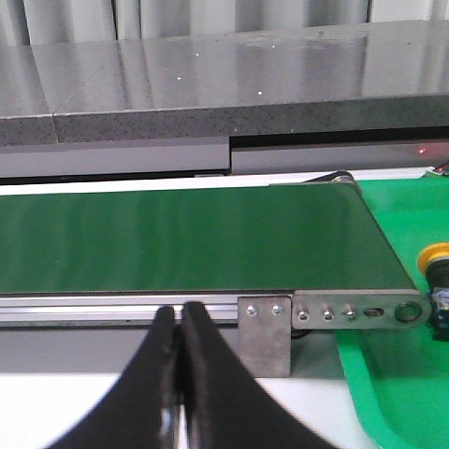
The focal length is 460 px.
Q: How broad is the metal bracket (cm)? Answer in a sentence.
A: For the metal bracket, the width is 3.2cm.
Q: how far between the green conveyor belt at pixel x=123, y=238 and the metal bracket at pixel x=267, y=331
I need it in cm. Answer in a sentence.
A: As the crow flies, the green conveyor belt to the metal bracket is 12.9cm.
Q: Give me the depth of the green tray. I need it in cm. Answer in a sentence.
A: Measured from the camera, the green tray is 28.1cm away.
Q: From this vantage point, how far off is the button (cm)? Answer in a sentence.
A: The estimated depth of the button from the camera is 33.5cm.
